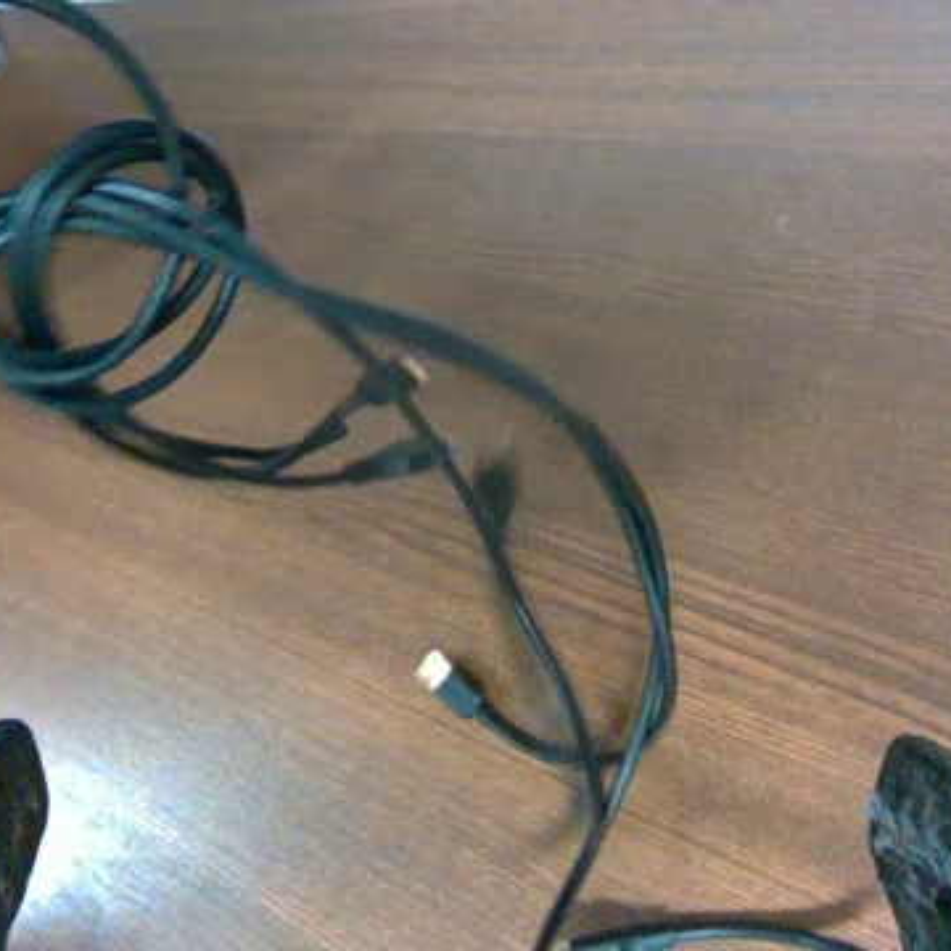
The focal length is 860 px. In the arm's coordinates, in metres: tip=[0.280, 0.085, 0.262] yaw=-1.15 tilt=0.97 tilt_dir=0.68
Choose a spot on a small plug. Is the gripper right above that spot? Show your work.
Small plug: pixel (439, 674)
Where the gripper would land: (723, 892)
Gap right in the image ~ -0.114 m
Gap up in the image ~ 0.090 m
Image right, in the arm's axes = (cos(yaw), sin(yaw)) = (cos(-1.15), sin(-1.15)) = (0.408, -0.913)
Image up, in the arm's axes = (-sin(yaw), cos(yaw)) = (0.913, 0.408)
Move = gap right * image right + gap up * image up = -0.114 * (0.408, -0.913) + 0.090 * (0.913, 0.408) = (0.036, 0.141) m
New position = tip + move = (0.280, 0.085) + (0.036, 0.141) = (0.316, 0.226) m
Distance to move = sqrt(0.036**2 + 0.141**2) = 0.146 m
Lined up (within 0.02 m)? 0.146 >= 0.02, so no
